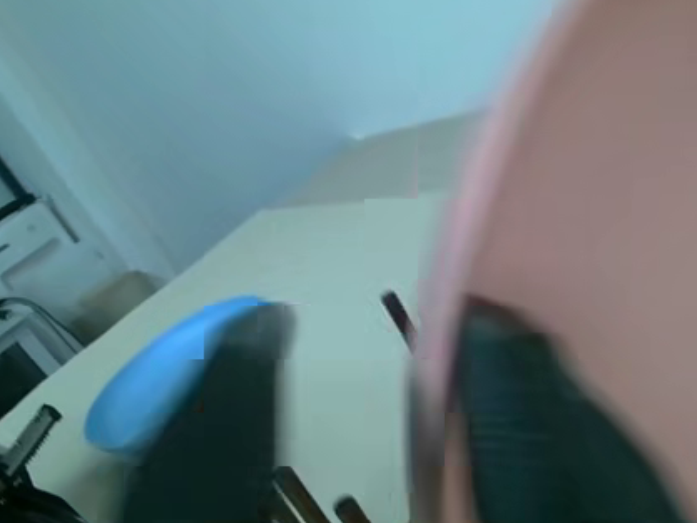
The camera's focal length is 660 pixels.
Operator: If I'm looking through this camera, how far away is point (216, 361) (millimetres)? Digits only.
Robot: 81
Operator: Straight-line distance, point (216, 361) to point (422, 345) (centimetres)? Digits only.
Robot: 2.7
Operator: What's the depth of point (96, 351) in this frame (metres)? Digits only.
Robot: 0.782
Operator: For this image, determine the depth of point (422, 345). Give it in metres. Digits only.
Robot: 0.088
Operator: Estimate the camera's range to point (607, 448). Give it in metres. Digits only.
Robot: 0.070
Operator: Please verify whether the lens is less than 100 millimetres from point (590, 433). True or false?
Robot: true
